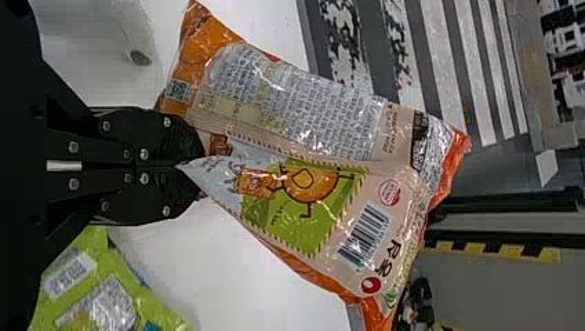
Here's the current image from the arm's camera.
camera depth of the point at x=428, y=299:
204cm.
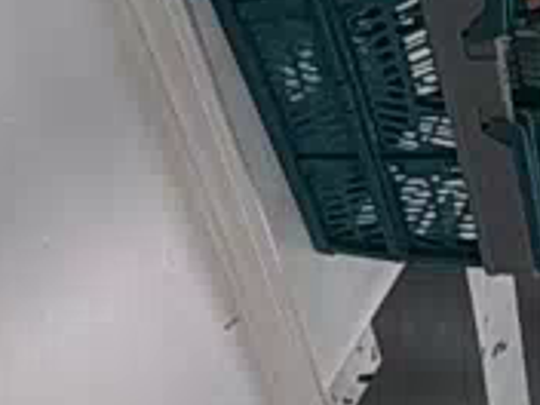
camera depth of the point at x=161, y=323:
39cm.
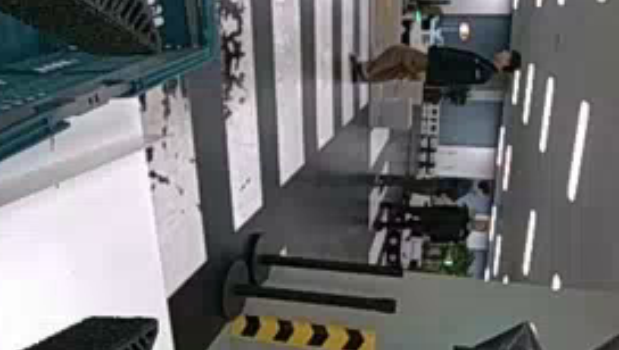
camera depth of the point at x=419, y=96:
804cm.
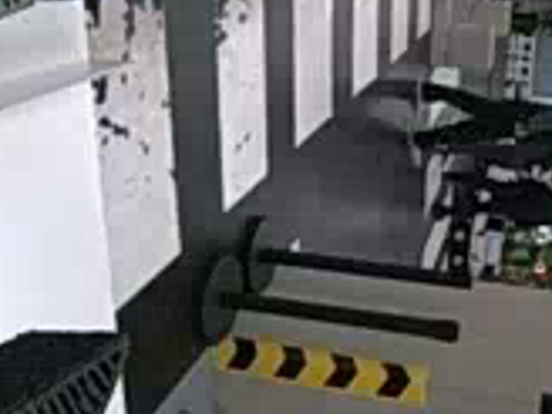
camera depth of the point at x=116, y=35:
194cm.
